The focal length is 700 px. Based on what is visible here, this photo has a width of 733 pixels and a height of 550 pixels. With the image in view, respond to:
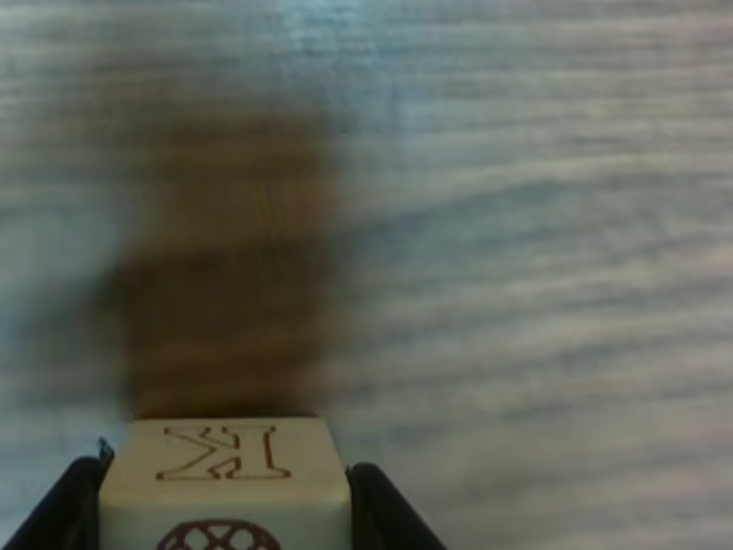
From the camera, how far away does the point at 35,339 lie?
102mm

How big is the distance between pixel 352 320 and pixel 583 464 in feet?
0.15

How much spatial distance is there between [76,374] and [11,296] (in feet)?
0.05

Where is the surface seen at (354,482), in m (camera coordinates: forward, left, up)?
(0.088, 0.002, -0.025)

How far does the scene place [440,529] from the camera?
0.12 metres

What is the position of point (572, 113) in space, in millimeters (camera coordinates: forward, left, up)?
(112, -31, 25)

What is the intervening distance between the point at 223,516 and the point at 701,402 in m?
0.09

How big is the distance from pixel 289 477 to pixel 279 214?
0.04 m

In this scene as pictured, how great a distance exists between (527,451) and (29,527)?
0.08 m

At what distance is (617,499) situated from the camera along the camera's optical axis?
0.13 meters

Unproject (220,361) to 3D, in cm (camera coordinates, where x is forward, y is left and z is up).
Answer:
(10.9, 2.3, -1.4)

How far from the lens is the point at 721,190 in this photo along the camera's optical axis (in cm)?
12.0

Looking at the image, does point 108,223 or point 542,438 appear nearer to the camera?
point 108,223

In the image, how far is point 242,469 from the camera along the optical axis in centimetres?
8.4

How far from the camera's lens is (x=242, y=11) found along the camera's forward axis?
3.91 inches

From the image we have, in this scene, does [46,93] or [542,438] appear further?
[542,438]

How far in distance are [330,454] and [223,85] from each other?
54 millimetres

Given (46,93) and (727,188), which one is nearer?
(46,93)

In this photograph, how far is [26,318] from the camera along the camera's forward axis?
10.2cm

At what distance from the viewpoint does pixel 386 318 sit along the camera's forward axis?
113mm

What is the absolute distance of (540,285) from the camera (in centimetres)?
11.7
